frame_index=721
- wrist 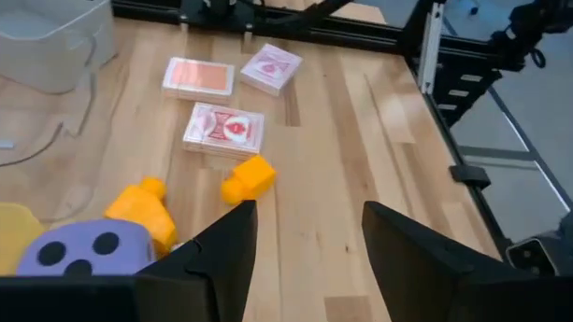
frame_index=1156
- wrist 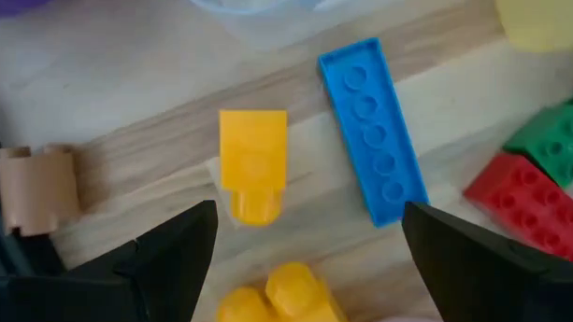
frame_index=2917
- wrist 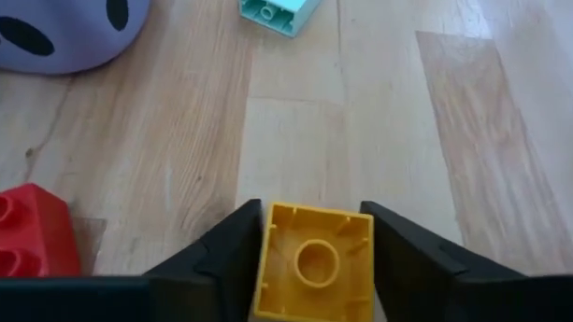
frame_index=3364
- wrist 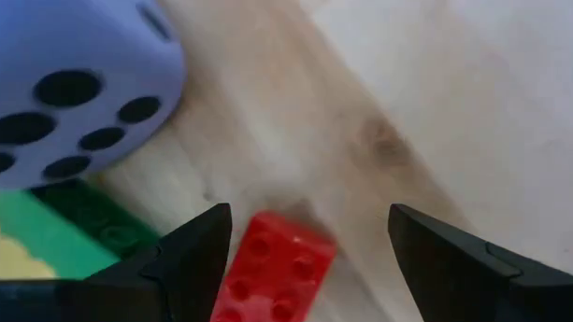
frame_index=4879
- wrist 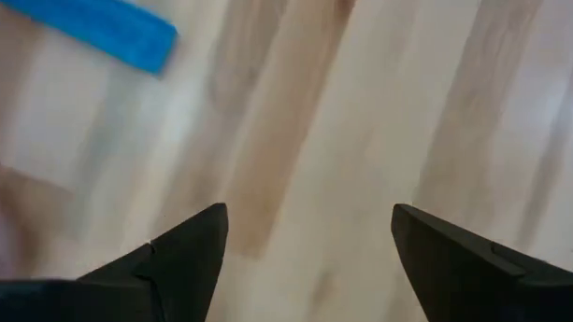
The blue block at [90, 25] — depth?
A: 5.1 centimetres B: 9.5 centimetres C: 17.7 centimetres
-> C
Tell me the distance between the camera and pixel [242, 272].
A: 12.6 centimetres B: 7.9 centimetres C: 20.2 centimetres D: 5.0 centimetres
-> C
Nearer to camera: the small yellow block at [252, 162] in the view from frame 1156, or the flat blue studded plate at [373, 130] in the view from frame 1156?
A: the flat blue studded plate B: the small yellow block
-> B
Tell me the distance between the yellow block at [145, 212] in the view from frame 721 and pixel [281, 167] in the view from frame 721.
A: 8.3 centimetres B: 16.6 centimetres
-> B
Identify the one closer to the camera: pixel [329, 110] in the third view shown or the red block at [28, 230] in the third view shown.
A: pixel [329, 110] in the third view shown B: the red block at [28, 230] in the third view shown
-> B
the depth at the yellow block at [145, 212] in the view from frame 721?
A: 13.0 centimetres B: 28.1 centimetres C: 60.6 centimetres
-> B
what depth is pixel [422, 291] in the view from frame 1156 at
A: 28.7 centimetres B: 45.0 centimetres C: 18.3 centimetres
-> C
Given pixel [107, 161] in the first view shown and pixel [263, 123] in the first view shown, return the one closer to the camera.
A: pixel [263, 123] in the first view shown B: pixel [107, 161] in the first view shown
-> B
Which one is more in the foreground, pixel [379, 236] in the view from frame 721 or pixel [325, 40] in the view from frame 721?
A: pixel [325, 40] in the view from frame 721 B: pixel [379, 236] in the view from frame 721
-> B
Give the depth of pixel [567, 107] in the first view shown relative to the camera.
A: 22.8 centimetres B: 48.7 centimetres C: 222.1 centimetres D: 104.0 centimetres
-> C
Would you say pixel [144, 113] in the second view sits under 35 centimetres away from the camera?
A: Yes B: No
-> A
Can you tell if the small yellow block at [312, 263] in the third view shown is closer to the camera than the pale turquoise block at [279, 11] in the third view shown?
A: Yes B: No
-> A
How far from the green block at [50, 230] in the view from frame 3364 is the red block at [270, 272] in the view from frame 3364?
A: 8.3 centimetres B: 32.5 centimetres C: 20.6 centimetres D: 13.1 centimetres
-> A
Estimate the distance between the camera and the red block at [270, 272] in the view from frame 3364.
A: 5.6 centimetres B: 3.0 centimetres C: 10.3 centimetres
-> C
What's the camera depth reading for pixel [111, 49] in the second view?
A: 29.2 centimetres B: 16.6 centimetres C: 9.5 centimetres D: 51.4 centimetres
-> B
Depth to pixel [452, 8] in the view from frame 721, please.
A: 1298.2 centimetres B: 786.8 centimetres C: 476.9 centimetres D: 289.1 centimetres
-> D
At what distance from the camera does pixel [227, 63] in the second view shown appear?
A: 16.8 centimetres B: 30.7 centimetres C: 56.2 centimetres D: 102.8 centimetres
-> A
